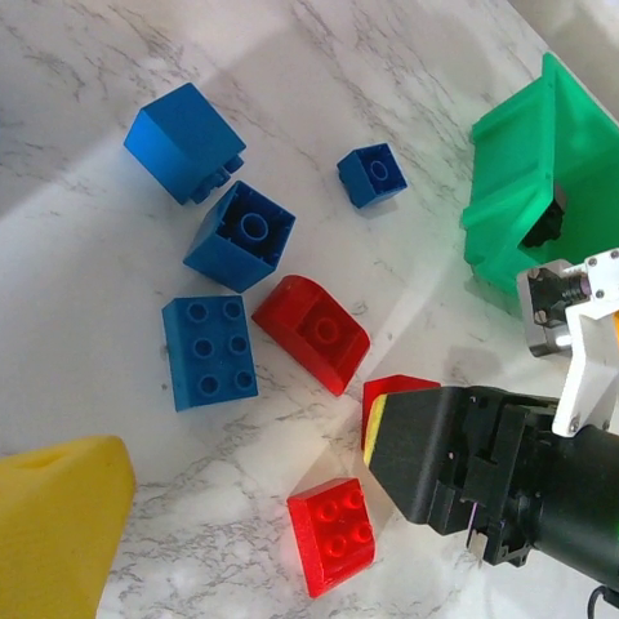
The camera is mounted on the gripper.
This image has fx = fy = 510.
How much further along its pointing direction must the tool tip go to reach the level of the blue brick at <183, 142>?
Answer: Approximately 161 mm.
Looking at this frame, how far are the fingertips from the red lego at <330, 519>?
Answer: Close to 152 mm.
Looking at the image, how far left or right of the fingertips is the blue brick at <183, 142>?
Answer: 91 mm left.
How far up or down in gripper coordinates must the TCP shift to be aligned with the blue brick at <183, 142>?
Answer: You'd move 26 mm up.
